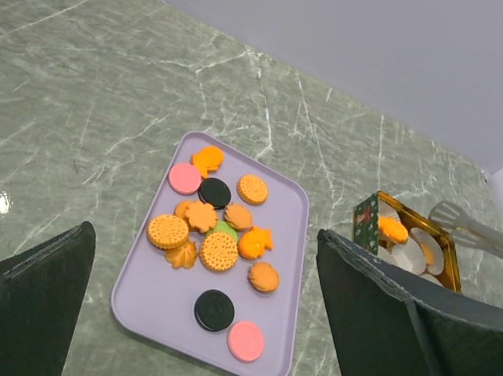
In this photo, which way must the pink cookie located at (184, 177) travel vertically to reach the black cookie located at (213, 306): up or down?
down
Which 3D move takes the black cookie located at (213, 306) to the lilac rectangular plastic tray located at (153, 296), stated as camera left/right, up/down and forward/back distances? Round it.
7 cm to the left / 1 cm up / 1 cm back
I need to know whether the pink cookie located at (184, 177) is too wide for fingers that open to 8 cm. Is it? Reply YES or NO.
NO
